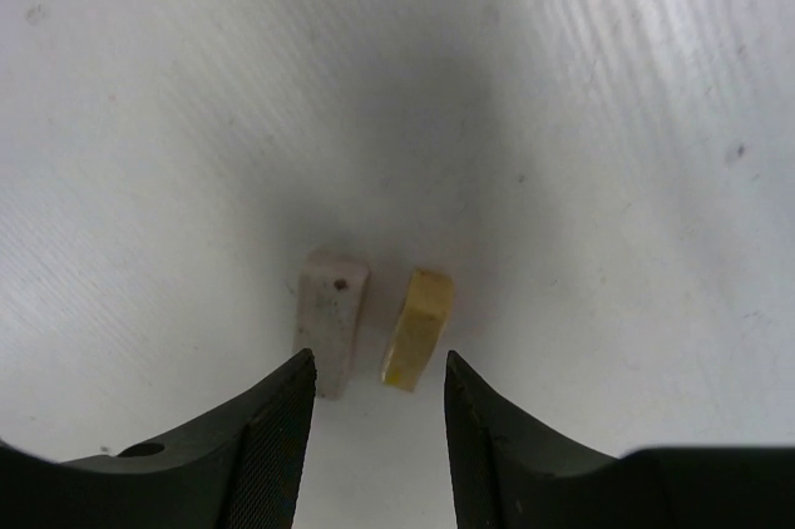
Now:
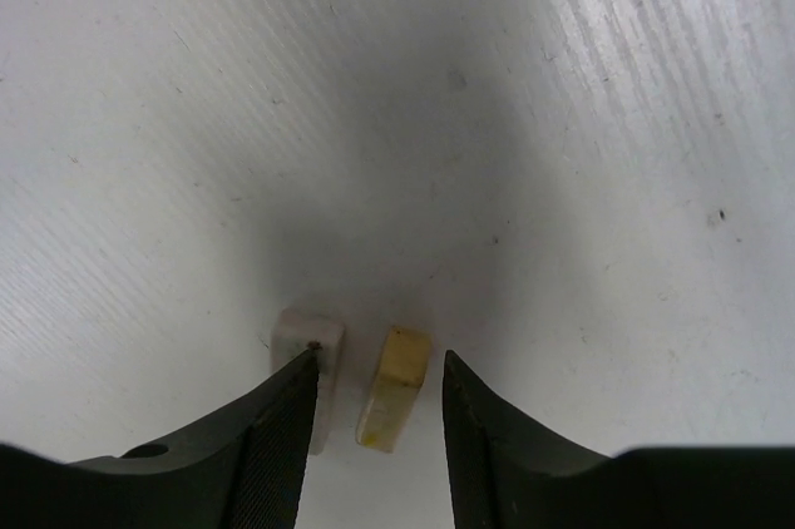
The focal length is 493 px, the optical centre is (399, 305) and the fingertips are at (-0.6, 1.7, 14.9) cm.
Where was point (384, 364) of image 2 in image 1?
[409, 301]
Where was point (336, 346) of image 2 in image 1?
[361, 287]
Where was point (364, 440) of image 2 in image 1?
[388, 379]
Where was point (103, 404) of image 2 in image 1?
[123, 355]
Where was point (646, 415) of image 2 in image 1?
[657, 359]
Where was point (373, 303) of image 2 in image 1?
[398, 243]
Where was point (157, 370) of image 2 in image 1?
[180, 319]
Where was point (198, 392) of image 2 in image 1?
[221, 343]
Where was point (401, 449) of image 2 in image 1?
[424, 386]
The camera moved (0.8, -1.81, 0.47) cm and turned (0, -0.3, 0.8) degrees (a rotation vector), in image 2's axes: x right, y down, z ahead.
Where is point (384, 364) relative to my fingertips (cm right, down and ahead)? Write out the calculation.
Match in image 1: (409, 301)
Lens distortion: small
Corrected for the turn = (409, 301) rotated by (0, 0.3, -0.8) degrees = (412, 301)
Parallax in y = 301 - 364 = -63 px
Pixels from centre = 301 - 305 = -4 px
Depth = (focal length * move down - pixels from centre * move ahead) / parallax = (493 * (-1.81) - (-4) * 0.47) / (-63) = (-892.33 - (-1.88)) / (-63) = -890.45 / (-63) = 14.1 cm
Right of the camera = (x - centre x) * depth / focal length = (384 - 399) * 14.1 / 493 = -0.4 cm
Down from the camera = (y - centre y) * depth / focal length = (364 - 305) * 14.1 / 493 = 1.7 cm
From the fingertips = (right, down, depth) - fingertips = (-0.4, 1.7, 14.1) - (-0.6, 1.7, 14.9) = (0.2, 0.0, -0.8) cm
Between the fingers? yes
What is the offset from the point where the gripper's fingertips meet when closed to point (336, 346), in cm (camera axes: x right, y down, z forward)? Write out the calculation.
Match in image 1: (361, 287)
Lens distortion: small
Corrected for the turn = (361, 287) rotated by (0, 0.3, -0.8) degrees = (363, 288)
Parallax in y = 288 - 346 = -58 px
Pixels from centre = 288 - 305 = -17 px
Depth = (focal length * move down - pixels from centre * move ahead) / parallax = (493 * (-1.81) - (-17) * 0.47) / (-58) = (-892.33 - (-7.99)) / (-58) = -884.34 / (-58) = 15.2 cm
Right of the camera = (x - centre x) * depth / focal length = (336 - 399) * 15.2 / 493 = -1.9 cm
Down from the camera = (y - centre y) * depth / focal length = (346 - 305) * 15.2 / 493 = 1.3 cm
From the fingertips = (right, down, depth) - fingertips = (-1.9, 1.3, 15.2) - (-0.6, 1.7, 14.9) = (-1.3, -0.4, 0.3) cm
Between the fingers? yes
